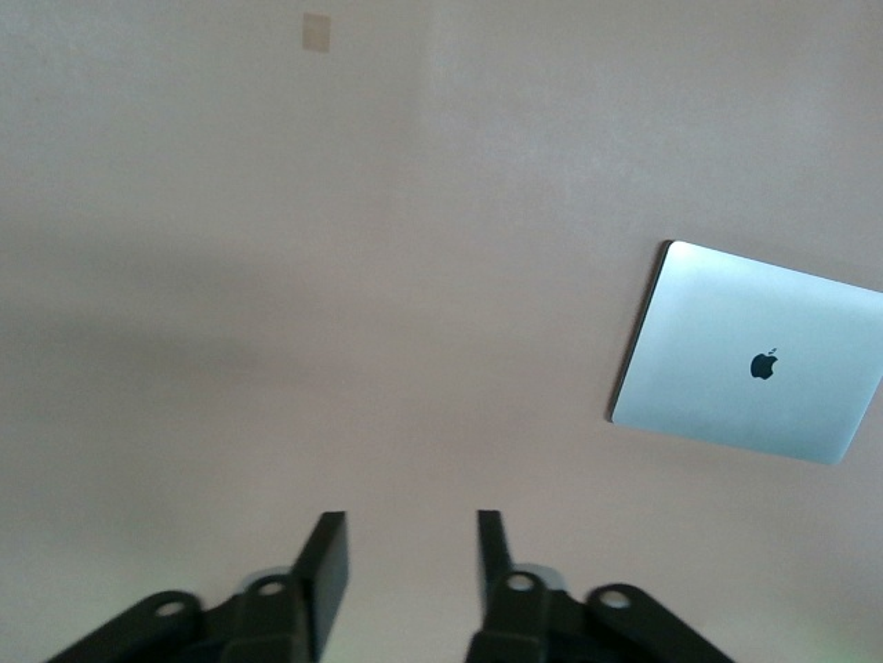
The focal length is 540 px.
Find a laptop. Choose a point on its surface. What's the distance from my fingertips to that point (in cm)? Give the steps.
Where the fingertips would meet: at (412, 539), depth: about 16.4 cm
Laptop: at (755, 355), depth: about 59.5 cm
Ahead = object depth - fingertip depth = 59.5 - 16.4 = 43.1 cm
Right of the fingertips: about 35.8 cm
Down from the fingertips: about -4.2 cm
Distance = sqrt(ahead^2 + right^2 + down^2) = sqrt(43.1^2 + 35.8^2 + (-4.2)^2) = 56.2 cm
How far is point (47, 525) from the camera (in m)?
0.576
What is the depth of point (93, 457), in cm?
56.0
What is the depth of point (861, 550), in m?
0.692
